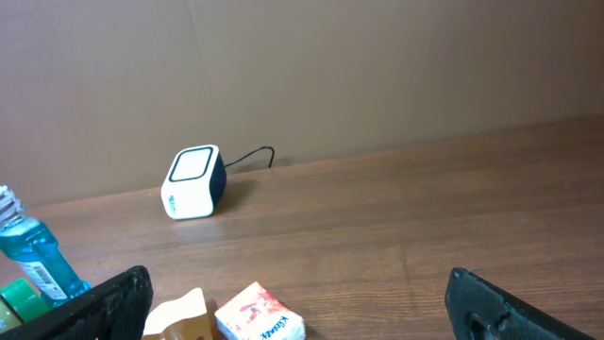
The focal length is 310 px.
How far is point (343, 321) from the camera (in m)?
0.290
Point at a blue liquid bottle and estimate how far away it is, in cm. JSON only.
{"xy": [28, 241], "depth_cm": 30.7}
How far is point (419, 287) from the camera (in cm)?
30.7
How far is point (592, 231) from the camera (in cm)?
32.4
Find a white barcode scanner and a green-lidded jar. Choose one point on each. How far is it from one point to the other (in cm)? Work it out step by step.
White barcode scanner: at (193, 185), depth ~ 50.3 cm
Green-lidded jar: at (24, 306), depth ~ 32.6 cm
Difference across the image ~ 17.2 cm
Depth difference = 50.3 - 32.6 = 17.7 cm
Distance = sqrt(difference across the image**2 + depth difference**2) = sqrt(17.2**2 + 17.7**2) = 24.7 cm
